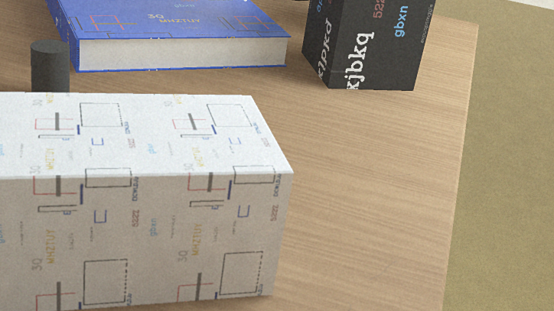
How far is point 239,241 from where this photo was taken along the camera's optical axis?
296mm

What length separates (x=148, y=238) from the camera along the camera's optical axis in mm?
283

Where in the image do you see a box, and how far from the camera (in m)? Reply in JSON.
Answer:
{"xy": [118, 201], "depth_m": 0.271}

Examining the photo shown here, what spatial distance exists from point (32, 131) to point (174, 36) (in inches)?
9.58

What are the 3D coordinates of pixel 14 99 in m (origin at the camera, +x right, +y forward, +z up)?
(-0.113, 0.307, 0.024)

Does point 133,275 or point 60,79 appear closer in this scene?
point 133,275

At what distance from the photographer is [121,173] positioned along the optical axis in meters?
0.266

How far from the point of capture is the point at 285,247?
1.148 ft

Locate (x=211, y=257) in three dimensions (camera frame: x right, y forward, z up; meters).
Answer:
(-0.027, 0.297, -0.043)

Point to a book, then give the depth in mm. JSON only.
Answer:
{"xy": [153, 13], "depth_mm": 552}

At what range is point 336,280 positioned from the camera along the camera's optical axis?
33.3cm

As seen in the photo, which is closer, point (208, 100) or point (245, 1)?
point (208, 100)

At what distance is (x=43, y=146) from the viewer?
0.276 metres

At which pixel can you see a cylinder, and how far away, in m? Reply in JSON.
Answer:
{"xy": [50, 66], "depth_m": 0.435}

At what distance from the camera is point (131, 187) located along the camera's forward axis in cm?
26.9

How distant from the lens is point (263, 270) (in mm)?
308

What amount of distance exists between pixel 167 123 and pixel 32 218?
7.2 centimetres

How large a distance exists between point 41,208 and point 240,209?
0.251 ft

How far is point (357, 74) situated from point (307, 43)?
6.4cm
